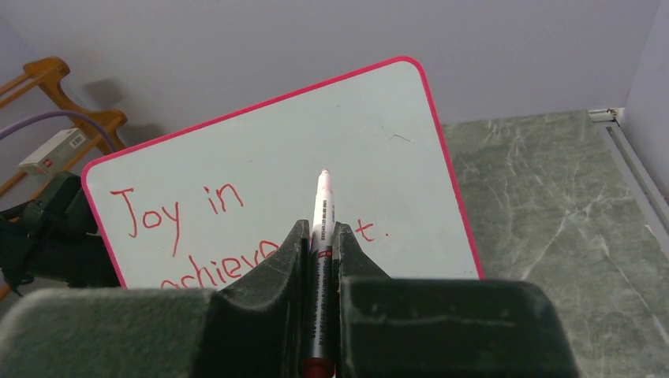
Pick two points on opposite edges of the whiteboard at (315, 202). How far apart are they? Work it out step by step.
Physical size ≈ 41.7 cm
Edges: (112, 260), (449, 164)
Size in pixels = √((449 - 112)² + (260 - 164)²) = 350 px
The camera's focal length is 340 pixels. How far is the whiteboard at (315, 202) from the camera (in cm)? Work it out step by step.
Depth = focal length · physical size / size in pixels = 340 · 41.7 / 350 = 40.5 cm
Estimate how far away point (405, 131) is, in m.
0.380
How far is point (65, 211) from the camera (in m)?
0.404
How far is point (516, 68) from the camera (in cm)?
59.5
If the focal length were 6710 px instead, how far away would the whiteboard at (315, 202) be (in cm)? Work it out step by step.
Depth = focal length · physical size / size in pixels = 6710 · 41.7 / 350 = 799.4 cm
